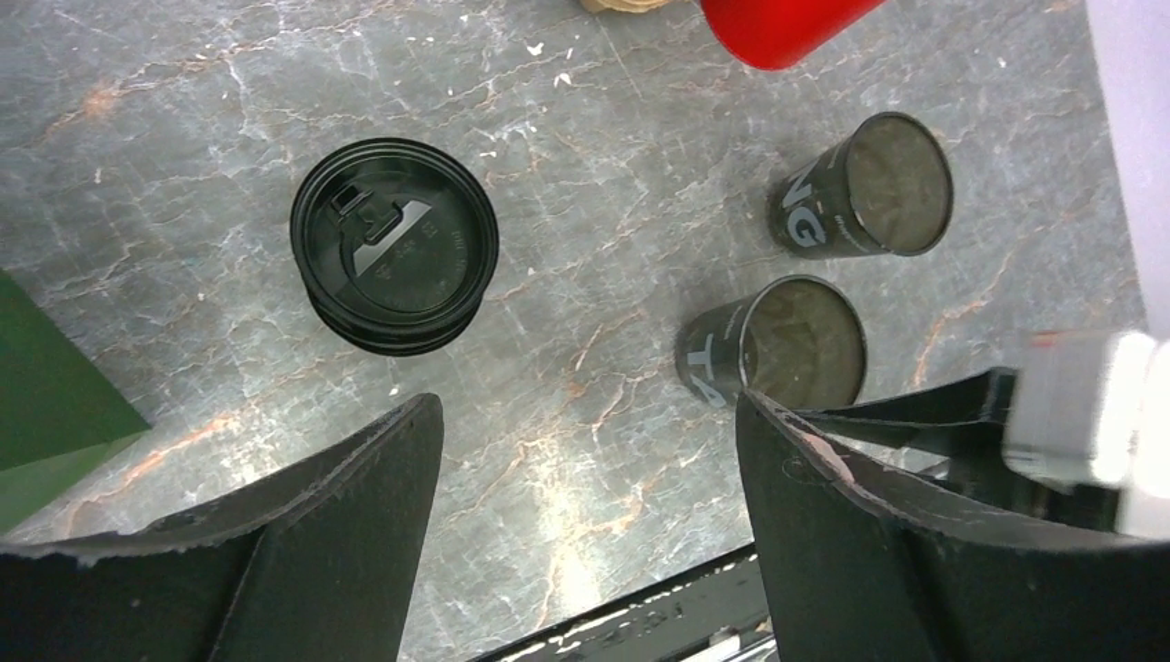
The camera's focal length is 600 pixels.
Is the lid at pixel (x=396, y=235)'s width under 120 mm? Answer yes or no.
yes

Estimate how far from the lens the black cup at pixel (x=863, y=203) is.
approx. 372 mm

